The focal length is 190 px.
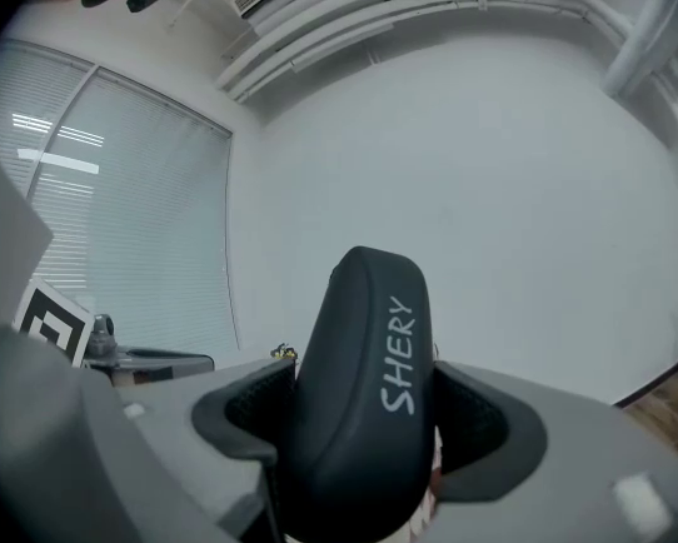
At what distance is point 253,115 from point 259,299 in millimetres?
1588

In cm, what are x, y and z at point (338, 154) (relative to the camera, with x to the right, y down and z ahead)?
(-1.8, -72.0, 105.6)

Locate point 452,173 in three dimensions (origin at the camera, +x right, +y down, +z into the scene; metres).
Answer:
(0.540, -0.483, 0.754)

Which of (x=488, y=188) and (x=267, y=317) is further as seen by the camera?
(x=267, y=317)

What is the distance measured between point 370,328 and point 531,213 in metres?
1.013

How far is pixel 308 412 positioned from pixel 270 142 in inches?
70.85

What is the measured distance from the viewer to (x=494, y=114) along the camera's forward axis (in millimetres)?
621

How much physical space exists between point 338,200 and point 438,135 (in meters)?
0.660

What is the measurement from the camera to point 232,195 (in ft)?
3.780

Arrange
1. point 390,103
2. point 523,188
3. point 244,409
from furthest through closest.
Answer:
point 390,103, point 523,188, point 244,409

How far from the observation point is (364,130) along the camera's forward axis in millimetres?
978

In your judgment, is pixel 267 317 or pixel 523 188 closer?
pixel 523 188

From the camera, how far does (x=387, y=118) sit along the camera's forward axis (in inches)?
35.85

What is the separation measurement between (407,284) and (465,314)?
82.7cm

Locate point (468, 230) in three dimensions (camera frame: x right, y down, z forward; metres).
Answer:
(0.580, -0.185, 0.722)

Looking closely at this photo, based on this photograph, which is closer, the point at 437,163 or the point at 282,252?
the point at 437,163

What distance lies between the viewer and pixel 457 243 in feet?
2.447

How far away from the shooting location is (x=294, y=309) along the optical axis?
1.176m

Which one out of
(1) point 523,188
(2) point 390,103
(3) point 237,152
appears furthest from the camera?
(3) point 237,152

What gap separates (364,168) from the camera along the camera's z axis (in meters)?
0.973

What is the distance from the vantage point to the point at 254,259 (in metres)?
1.230

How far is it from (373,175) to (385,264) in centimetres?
99.8

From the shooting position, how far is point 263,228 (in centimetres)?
131.9
